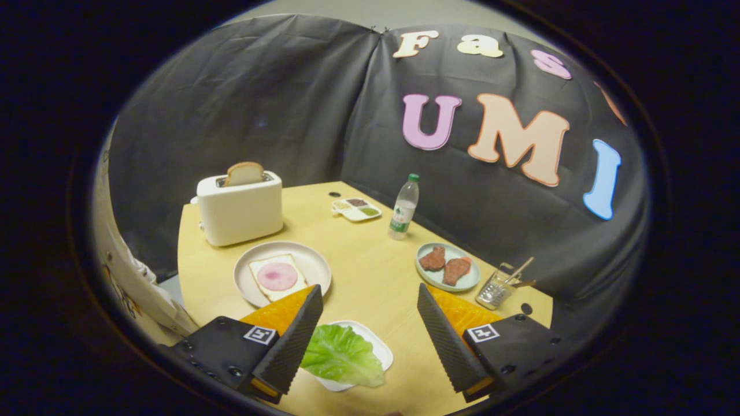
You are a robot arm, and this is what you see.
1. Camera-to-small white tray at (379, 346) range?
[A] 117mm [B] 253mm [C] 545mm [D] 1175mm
B
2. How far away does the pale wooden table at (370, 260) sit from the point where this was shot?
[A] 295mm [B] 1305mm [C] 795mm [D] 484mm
D
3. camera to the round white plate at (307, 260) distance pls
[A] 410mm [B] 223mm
A
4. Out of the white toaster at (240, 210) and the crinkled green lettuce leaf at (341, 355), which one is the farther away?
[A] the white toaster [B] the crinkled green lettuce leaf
A
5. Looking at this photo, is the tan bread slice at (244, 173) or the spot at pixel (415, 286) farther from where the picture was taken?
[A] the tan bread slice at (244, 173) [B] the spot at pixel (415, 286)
B
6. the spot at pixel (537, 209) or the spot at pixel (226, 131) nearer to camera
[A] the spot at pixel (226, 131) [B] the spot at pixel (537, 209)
B
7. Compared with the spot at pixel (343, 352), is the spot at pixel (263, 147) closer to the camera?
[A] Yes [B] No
B
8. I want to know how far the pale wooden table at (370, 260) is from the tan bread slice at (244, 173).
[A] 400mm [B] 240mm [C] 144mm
A
